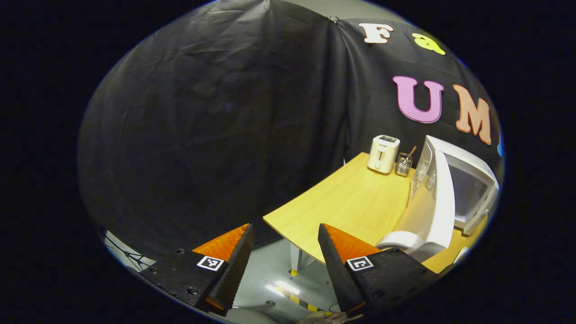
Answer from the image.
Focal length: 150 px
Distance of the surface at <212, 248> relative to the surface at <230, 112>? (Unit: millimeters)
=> It's about 465mm.
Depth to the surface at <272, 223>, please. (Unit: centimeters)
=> The surface at <272, 223> sits about 34.0cm away.
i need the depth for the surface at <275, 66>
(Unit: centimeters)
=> Roughly 44.9cm from the viewpoint.
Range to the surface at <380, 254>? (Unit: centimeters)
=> 6.2cm or so.
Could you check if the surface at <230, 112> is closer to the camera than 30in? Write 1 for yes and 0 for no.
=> 1
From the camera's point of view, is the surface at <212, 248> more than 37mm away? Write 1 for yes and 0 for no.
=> 1
